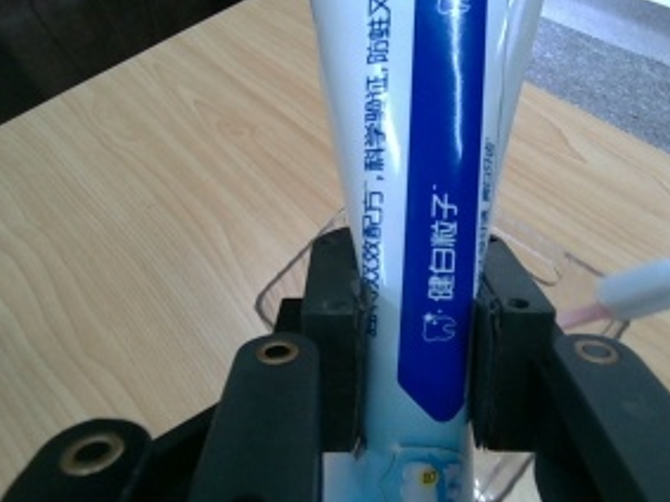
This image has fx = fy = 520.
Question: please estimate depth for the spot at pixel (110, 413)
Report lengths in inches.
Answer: The distance from the camera to the spot at pixel (110, 413) is 11.5 in.

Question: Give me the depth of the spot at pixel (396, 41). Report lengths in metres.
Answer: In camera coordinates, the spot at pixel (396, 41) has a depth of 0.074 m.

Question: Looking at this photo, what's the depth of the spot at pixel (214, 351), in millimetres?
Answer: The depth of the spot at pixel (214, 351) is 307 mm.

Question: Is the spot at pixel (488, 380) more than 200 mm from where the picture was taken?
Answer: no

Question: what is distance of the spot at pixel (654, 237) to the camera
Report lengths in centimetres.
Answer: The spot at pixel (654, 237) lies at roughly 31.8 cm from the camera.

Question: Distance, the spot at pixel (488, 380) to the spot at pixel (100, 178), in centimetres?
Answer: The real-world distance between the spot at pixel (488, 380) and the spot at pixel (100, 178) is approximately 39.1 cm.

